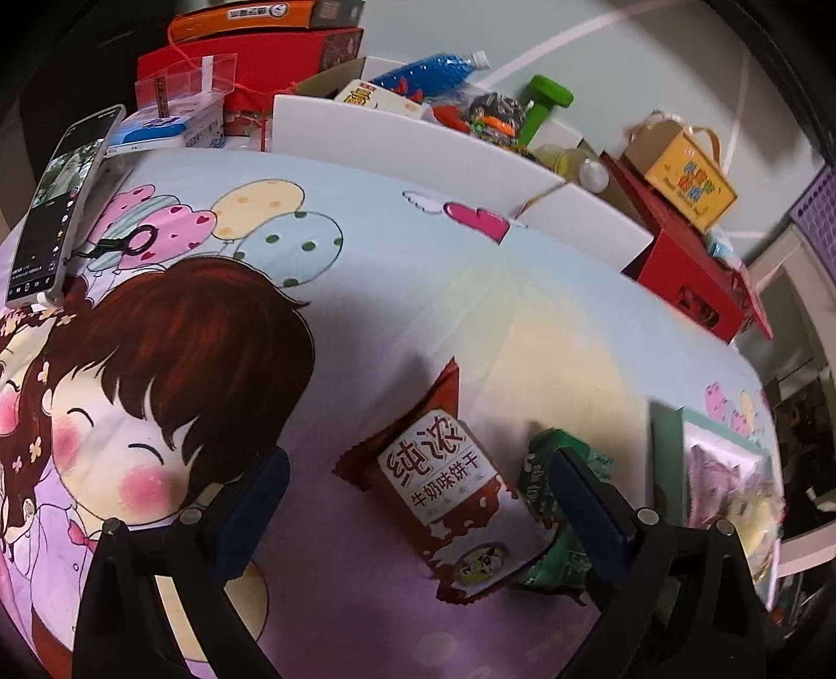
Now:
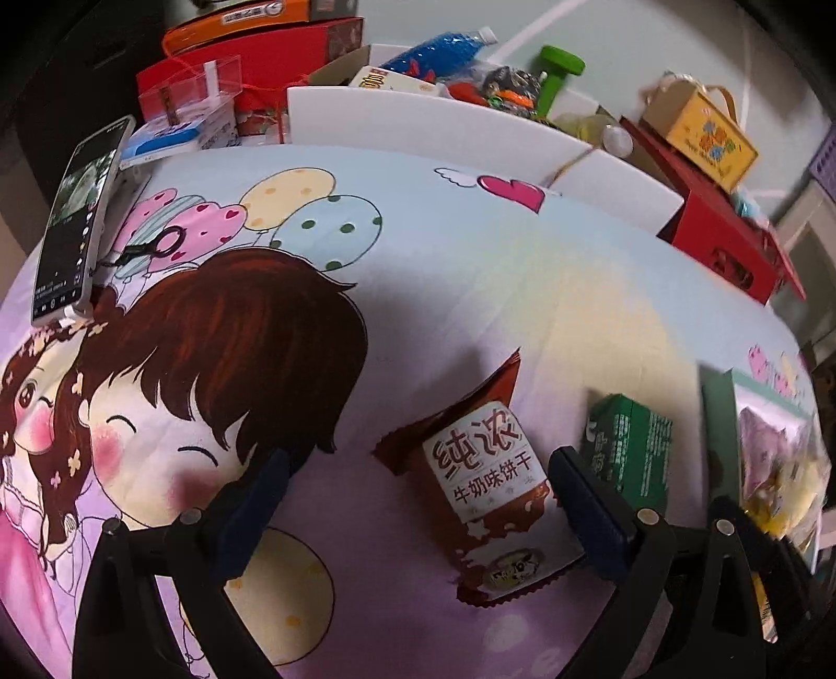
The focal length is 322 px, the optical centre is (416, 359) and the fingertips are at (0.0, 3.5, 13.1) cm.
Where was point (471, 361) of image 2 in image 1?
[414, 384]
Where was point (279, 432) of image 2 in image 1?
[225, 438]
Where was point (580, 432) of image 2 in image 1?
[519, 462]
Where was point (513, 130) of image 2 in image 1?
[487, 159]
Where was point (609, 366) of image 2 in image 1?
[554, 399]
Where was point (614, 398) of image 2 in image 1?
[554, 432]
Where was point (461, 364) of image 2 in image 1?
[404, 383]
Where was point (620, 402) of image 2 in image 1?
[560, 437]
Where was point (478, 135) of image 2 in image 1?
[452, 161]
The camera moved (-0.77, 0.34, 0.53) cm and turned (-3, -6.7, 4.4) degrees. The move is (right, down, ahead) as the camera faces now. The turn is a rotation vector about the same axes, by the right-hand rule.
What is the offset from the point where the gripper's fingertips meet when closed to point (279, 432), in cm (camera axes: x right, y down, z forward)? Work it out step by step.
In image 1: (225, 438)
Lens distortion: too large to triangulate
Estimated depth: about 11.2 cm
Right of the camera: about -5.2 cm
Down from the camera: about 2.8 cm
From the fingertips = (right, down, depth) - fingertips = (-5.2, 2.8, 11.2) - (0.0, 3.5, 13.1) = (-5.2, -0.7, -1.9) cm
If I closed now, would that point be between the fingertips? no
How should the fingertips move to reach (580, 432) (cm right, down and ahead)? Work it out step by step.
In image 1: (519, 462)
Lens distortion: too large to triangulate
Estimated depth: about 13.2 cm
Right of the camera: about 7.6 cm
Down from the camera: about 3.4 cm
From the fingertips = (right, down, depth) - fingertips = (7.6, 3.4, 13.2) - (0.0, 3.5, 13.1) = (7.6, -0.1, 0.1) cm
If I closed now, would that point be between the fingertips? no
